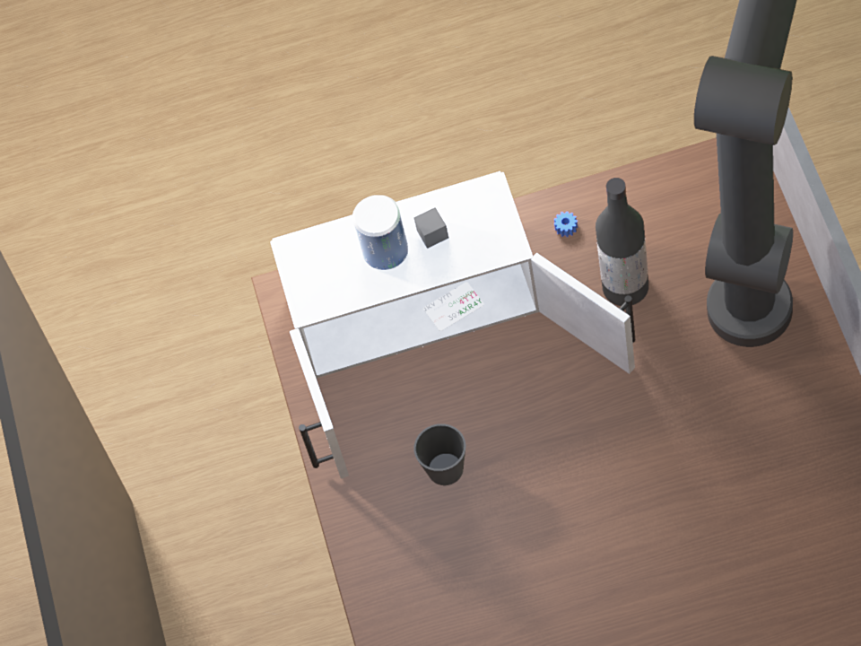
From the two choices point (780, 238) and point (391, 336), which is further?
point (391, 336)

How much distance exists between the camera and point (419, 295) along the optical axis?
3952 millimetres

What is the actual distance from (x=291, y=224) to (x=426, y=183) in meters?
0.283

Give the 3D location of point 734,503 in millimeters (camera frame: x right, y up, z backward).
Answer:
(466, -277, -3712)

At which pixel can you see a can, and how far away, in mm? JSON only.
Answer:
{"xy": [380, 232], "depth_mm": 3700}

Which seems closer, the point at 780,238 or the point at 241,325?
the point at 780,238

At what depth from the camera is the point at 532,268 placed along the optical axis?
380.1cm

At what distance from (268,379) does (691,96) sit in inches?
40.61

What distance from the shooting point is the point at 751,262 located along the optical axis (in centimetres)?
366.3

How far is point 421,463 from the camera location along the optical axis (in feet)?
12.211

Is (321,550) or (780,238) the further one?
(321,550)

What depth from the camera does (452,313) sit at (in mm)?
3927

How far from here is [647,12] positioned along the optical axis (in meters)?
4.988

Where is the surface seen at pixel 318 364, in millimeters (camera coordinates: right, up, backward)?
(-180, -67, -3910)

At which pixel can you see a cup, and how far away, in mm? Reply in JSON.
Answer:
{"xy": [441, 453], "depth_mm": 3807}

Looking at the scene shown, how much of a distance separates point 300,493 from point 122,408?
40.7 cm

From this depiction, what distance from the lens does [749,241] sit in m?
3.605

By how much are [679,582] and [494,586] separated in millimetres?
281

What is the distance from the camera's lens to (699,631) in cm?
361.6
